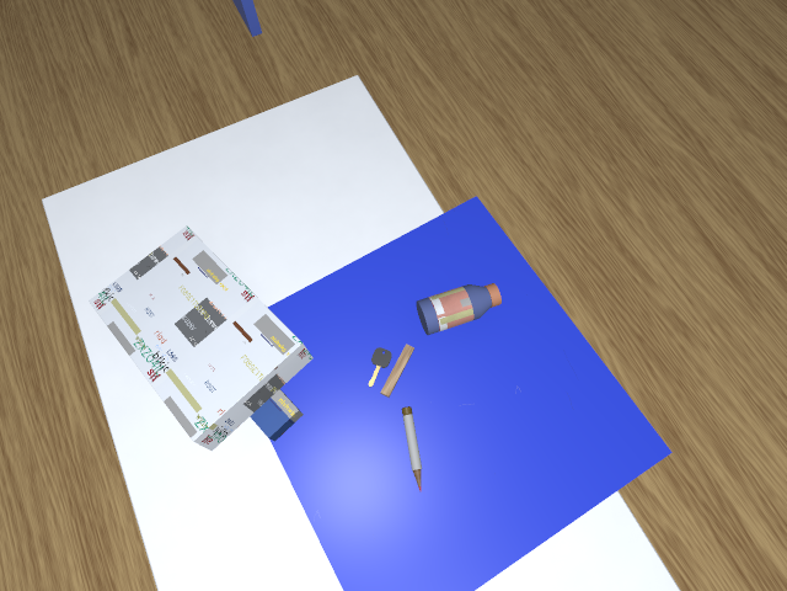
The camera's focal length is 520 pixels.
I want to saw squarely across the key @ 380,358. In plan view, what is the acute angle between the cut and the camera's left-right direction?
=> about 23°
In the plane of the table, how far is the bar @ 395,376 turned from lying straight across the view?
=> about 62°
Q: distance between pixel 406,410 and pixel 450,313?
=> about 13 centimetres
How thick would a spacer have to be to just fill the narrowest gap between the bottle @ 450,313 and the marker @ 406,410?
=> about 9 centimetres
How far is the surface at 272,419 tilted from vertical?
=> about 90°
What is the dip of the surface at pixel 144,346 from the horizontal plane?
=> about 10°
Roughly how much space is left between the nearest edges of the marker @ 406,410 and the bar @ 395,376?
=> about 2 centimetres
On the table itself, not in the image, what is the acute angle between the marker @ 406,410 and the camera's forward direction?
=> about 8°
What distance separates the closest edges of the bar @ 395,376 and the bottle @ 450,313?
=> about 2 centimetres
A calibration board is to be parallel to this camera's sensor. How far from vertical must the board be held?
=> about 68°
